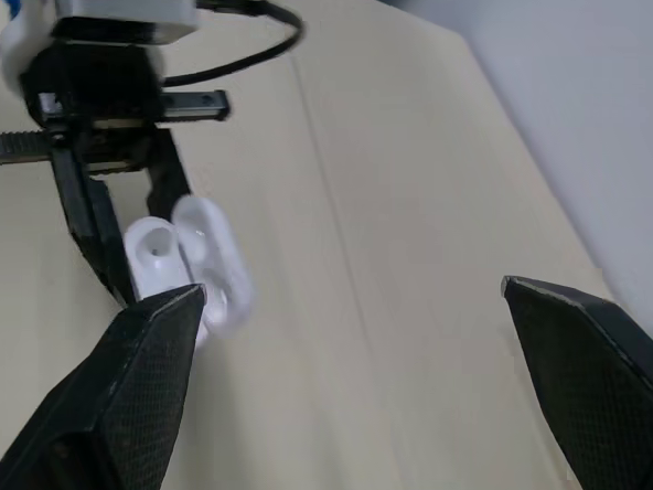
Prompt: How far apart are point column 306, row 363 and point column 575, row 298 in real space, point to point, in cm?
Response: 23.9 centimetres

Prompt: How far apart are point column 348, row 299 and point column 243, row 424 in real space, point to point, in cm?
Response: 13.2 centimetres

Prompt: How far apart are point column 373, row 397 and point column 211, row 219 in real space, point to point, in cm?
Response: 20.1 centimetres

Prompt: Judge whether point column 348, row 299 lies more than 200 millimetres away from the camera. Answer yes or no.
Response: yes

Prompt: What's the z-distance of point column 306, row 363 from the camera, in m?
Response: 0.298 metres

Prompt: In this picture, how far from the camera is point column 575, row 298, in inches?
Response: 3.1 inches

